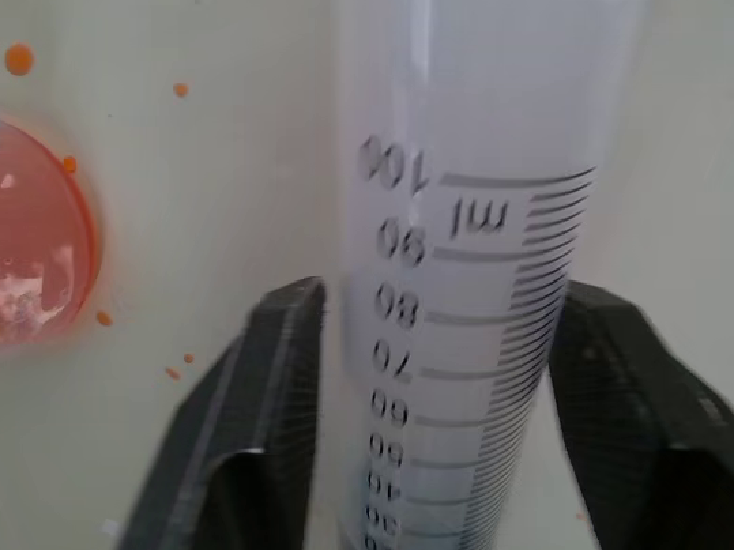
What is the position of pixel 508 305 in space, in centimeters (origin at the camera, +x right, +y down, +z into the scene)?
(2.0, 0.4, 7.5)

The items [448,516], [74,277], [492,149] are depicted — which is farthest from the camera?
[74,277]

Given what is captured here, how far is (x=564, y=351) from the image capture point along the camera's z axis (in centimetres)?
8.1

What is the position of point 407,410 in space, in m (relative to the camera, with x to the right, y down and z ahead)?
(0.007, 0.021, 0.085)

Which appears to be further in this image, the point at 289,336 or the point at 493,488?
the point at 493,488

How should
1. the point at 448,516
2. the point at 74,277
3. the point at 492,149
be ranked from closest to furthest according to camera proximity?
the point at 492,149, the point at 448,516, the point at 74,277

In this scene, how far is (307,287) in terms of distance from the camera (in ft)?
0.28

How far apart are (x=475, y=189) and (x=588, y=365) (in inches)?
1.16

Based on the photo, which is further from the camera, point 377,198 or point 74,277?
point 74,277

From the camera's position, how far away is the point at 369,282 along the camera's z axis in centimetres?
8.0

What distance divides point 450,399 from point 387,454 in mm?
17

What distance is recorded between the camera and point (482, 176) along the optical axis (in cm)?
6.7

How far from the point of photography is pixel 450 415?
84mm

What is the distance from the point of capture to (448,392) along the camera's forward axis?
8.2 centimetres

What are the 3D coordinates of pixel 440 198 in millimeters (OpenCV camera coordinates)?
(10, -10, 68)

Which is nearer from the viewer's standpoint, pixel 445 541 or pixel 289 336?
pixel 289 336

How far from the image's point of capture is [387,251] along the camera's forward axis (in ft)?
0.25

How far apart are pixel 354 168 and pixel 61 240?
0.11 m

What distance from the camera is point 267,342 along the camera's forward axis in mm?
74

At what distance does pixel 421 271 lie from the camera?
0.07 meters

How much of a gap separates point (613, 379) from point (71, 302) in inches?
5.64

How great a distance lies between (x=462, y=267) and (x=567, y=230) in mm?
16

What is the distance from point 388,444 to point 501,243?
4.0 centimetres
